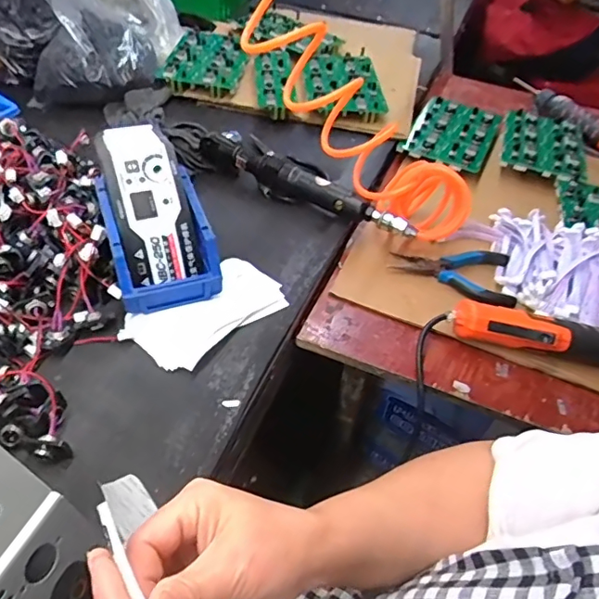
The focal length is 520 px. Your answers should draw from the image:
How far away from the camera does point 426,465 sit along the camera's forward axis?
367mm

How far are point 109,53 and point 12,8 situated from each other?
0.159 m

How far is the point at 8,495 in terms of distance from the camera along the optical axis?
0.967 ft

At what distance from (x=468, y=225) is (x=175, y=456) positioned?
50.8 centimetres

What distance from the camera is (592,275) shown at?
2.101ft

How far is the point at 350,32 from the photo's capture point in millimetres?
1325

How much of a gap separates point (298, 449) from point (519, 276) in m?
0.666

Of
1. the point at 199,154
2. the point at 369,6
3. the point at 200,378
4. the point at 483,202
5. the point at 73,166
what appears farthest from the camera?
the point at 369,6

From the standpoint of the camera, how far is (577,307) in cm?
62.1

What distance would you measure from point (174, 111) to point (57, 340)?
1.694 feet

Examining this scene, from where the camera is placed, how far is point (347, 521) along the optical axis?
29.5 centimetres

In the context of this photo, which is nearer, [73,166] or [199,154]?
[73,166]

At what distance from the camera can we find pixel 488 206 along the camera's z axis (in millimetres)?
932

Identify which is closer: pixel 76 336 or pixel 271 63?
pixel 76 336

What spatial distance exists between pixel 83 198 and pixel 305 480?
2.704 ft

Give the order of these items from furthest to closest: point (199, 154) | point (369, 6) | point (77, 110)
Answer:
1. point (369, 6)
2. point (77, 110)
3. point (199, 154)

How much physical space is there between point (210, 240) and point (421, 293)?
271mm

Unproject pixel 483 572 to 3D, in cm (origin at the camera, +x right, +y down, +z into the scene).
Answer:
(9.9, 14.7, 27.9)

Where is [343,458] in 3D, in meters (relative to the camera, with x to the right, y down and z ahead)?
(0.097, 0.350, 1.144)

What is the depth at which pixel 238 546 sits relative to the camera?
0.258 meters

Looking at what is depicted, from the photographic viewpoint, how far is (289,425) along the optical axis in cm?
112.6

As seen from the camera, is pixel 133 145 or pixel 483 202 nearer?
pixel 133 145

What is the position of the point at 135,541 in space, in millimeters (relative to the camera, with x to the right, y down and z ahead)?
(-79, 117, 251)
